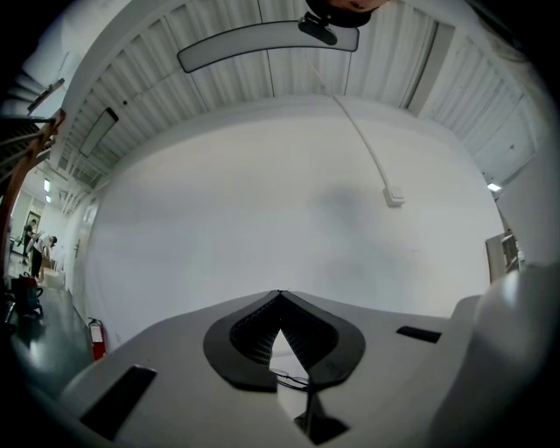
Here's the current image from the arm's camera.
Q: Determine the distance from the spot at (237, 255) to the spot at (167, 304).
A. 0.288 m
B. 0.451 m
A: B
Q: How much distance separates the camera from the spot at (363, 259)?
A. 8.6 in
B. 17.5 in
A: B
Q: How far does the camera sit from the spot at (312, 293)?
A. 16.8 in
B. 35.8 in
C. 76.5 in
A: A
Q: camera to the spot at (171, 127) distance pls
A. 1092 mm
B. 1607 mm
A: A
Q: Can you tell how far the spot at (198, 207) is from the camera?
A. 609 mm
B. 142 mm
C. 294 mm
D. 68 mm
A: A
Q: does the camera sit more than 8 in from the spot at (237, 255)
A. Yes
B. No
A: A
